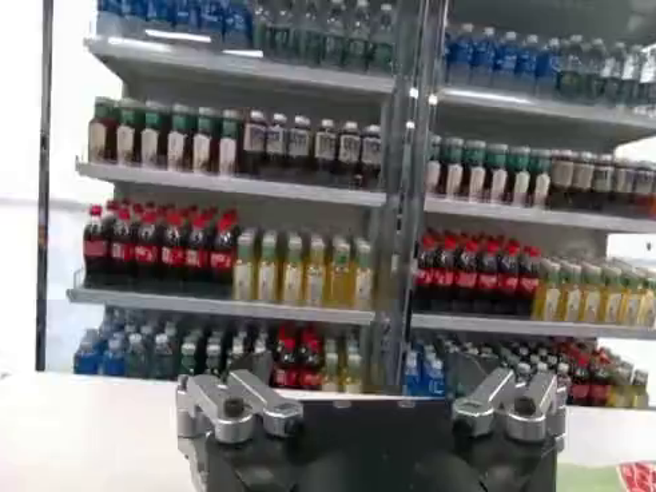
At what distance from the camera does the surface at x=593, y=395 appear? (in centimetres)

141.1 cm

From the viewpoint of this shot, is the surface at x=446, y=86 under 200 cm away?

yes

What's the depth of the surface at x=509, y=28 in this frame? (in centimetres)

153.6 cm

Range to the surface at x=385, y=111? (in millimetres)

1393 mm

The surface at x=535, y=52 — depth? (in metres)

1.379 m

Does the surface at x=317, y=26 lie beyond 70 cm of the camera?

yes

